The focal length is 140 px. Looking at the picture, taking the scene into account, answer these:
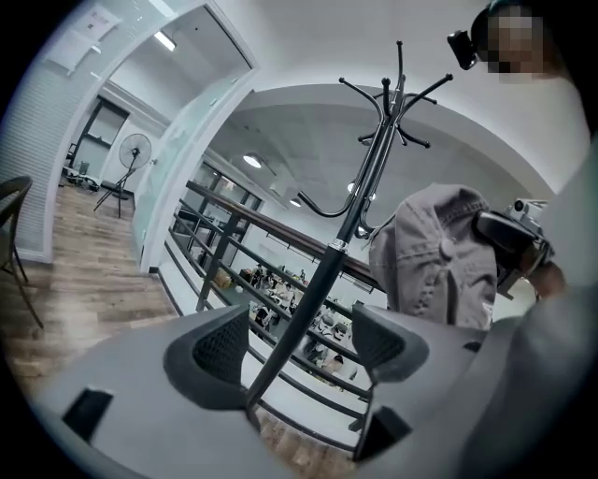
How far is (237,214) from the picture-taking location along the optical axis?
2.812ft

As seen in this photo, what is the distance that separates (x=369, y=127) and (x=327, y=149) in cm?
121.1

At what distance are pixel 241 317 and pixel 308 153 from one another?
427.6 centimetres

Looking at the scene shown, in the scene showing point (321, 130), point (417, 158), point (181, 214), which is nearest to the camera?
point (417, 158)

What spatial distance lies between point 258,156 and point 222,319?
3.865 metres

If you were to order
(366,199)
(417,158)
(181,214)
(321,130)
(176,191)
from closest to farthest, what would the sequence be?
(366,199) → (176,191) → (417,158) → (321,130) → (181,214)

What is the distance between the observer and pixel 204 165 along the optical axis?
12.277 feet

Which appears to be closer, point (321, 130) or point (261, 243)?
point (321, 130)

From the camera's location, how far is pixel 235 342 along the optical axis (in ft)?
0.249

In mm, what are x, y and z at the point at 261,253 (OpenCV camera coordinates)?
(-1795, 658, 6227)

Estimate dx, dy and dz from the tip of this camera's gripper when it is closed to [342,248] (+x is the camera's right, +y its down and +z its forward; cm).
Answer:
(7.8, -3.3, 17.7)

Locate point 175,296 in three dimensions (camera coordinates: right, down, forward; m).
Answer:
(-1.045, 0.480, 0.897)

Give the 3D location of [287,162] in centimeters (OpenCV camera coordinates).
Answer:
(-44.7, -251.8, 431.9)

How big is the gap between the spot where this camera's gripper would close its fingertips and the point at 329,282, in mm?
193

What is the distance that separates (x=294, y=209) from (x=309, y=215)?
750 mm

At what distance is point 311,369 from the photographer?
562 mm

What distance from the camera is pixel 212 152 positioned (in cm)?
317.5

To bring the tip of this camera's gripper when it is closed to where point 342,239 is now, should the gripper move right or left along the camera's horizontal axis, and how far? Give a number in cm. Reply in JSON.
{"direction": "right", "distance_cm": 8.1}

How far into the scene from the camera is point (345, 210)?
29.9 centimetres

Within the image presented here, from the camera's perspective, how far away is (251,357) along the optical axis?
0.681 meters

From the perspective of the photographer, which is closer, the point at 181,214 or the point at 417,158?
the point at 417,158

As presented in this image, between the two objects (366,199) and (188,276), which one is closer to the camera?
(366,199)

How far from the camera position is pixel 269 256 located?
6238 millimetres

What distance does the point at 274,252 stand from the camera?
20.353 feet

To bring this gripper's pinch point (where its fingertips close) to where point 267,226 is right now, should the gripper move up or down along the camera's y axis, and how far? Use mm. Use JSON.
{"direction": "up", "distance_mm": 117}

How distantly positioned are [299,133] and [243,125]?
1.630m

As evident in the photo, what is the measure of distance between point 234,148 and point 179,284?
4.632 m
